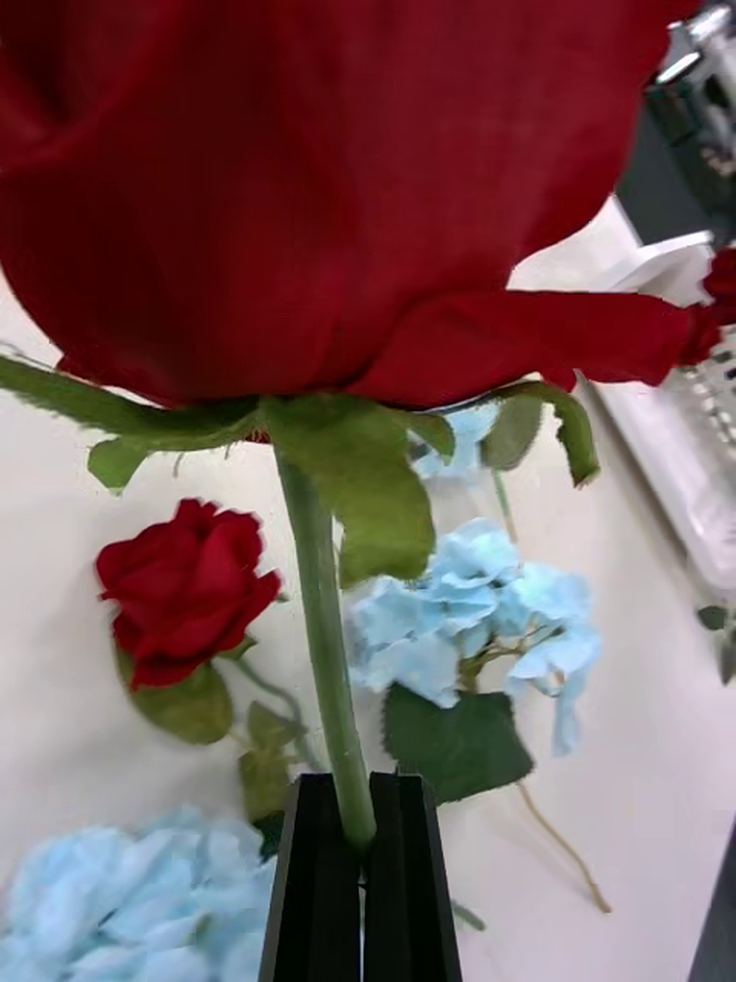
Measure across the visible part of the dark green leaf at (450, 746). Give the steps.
Physical size ≈ 7.5 cm
Edges: (385, 741), (527, 753)
Size in pixels = √((527 − 385)² + (753 − 741)²) = 143 px
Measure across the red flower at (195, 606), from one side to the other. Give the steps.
Physical size ≈ 6.7 cm
Edges: (164, 524), (214, 654)
Size in pixels = √((214 − 164)² + (654 − 524)²) = 139 px
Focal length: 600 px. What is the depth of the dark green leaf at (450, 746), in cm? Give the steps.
Depth = focal length × physical size / size in pixels = 600 × 7.5 / 143 = 31.5 cm
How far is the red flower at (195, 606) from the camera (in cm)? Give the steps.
Depth = focal length × physical size / size in pixels = 600 × 6.7 / 139 = 28.9 cm
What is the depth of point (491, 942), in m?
0.372
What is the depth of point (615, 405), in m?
0.655
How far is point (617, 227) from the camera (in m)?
0.927
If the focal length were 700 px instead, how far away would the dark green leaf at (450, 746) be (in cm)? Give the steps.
Depth = focal length × physical size / size in pixels = 700 × 7.5 / 143 = 36.7 cm
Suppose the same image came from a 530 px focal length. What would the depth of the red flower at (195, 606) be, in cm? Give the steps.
Depth = focal length × physical size / size in pixels = 530 × 6.7 / 139 = 25.5 cm
